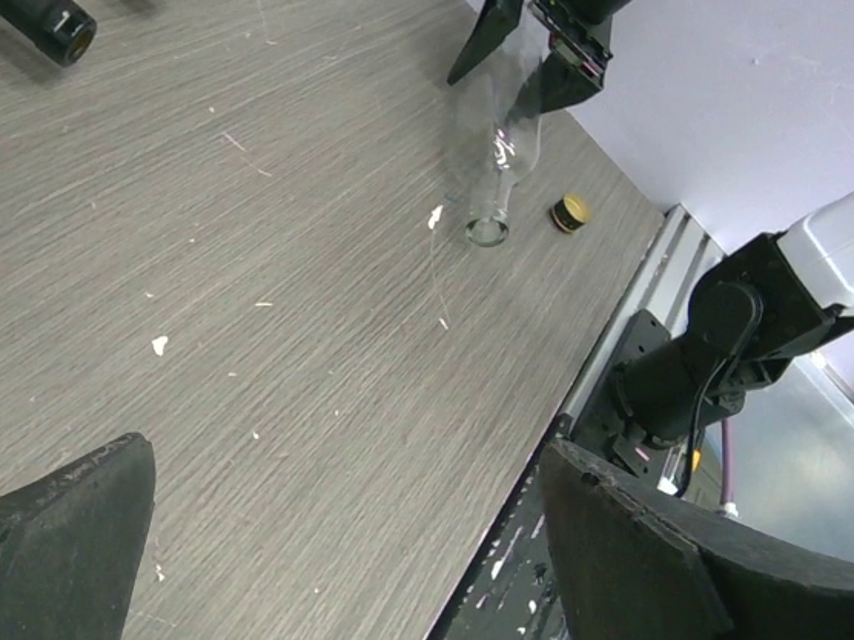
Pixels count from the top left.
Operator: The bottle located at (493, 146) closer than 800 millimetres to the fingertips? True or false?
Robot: true
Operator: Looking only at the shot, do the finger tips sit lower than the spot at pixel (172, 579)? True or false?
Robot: false
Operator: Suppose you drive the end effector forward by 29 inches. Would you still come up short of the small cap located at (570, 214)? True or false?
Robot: false
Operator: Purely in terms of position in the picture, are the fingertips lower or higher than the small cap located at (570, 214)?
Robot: lower
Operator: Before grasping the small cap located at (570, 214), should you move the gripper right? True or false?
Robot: true
